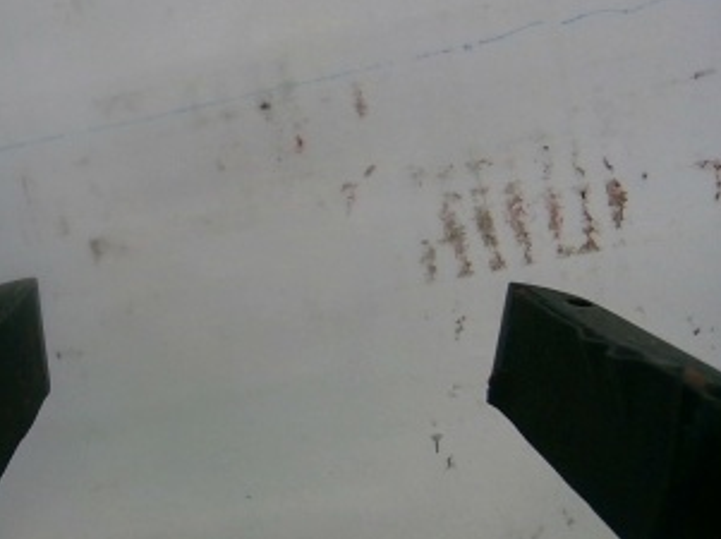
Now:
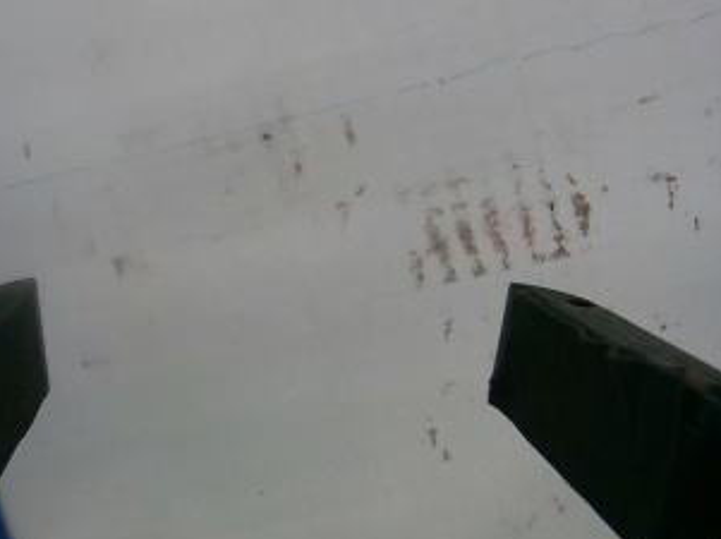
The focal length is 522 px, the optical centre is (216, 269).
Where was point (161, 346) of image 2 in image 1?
[142, 338]
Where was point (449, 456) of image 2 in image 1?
[452, 463]
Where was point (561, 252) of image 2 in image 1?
[590, 246]
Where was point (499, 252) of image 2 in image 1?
[521, 244]
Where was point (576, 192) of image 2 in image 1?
[611, 179]
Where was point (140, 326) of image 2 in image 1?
[119, 316]
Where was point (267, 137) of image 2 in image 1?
[265, 107]
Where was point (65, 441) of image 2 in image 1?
[36, 438]
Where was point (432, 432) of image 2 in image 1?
[436, 438]
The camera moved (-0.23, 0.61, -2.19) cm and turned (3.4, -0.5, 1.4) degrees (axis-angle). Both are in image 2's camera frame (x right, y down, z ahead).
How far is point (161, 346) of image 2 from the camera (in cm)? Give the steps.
Same point in image 1: (142, 338)
Lens distortion: small
Corrected for the turn = (142, 338) rotated by (-3.4, 0.5, -1.4) degrees = (148, 371)
Shift in y = 371 − 346 = 25 px
Pixels from centre = 371 − 269 = 102 px
Depth = (focal length × move down − pixels from centre × move ahead) ÷ shift = (522 × 0.61 − 102 × (-2.19)) ÷ 25 = (318.42 − (-223.38)) ÷ 25 = 541.8 ÷ 25 = 21.7 cm
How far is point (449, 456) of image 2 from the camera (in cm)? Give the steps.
Same point in image 1: (452, 463)
Lens distortion: small
Corrected for the turn = (452, 463) rotated by (-3.4, 0.5, -1.4) degrees = (468, 494)
Shift in y = 494 − 456 = 38 px
Pixels from centre = 494 − 269 = 225 px
Depth = (focal length × move down − pixels from centre × move ahead) ÷ shift = (522 × 0.61 − 225 × (-2.19)) ÷ 38 = (318.42 − (-492.75)) ÷ 38 = 811.17 ÷ 38 = 21.3 cm
